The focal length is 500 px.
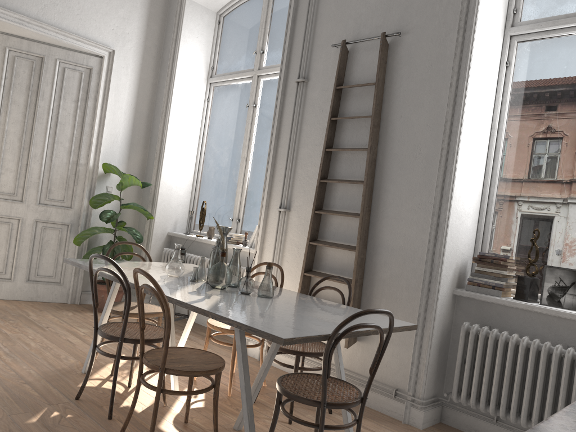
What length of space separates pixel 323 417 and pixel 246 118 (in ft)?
13.2

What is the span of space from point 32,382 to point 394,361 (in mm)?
2423

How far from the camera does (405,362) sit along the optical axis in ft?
11.4

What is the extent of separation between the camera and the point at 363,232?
3.75m

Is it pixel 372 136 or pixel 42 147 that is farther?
pixel 42 147

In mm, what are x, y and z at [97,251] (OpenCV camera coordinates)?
(-2128, 345, 5575)

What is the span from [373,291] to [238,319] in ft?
5.55

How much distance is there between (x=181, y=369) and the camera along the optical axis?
249 cm

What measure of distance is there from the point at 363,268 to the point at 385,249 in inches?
9.0

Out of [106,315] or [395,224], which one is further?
[395,224]

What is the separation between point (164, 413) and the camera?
3.02m

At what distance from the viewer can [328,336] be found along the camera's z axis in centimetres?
224

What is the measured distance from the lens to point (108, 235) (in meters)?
5.89

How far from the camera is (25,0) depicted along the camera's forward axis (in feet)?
16.4

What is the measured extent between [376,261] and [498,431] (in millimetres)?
1369

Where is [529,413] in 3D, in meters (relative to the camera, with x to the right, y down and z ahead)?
(1.47, 1.18, 3.05)

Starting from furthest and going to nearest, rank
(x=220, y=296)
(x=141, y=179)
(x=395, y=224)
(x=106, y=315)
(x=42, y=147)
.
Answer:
(x=141, y=179)
(x=42, y=147)
(x=395, y=224)
(x=106, y=315)
(x=220, y=296)

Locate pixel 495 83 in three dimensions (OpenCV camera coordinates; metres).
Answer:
(1.54, -1.01, 3.69)

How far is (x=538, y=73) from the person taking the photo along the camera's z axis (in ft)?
11.7

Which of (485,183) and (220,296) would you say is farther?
(485,183)

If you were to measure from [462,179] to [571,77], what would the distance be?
100 cm

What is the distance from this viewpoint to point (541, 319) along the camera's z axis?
10.4ft

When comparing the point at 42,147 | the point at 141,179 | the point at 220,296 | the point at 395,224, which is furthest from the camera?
the point at 141,179
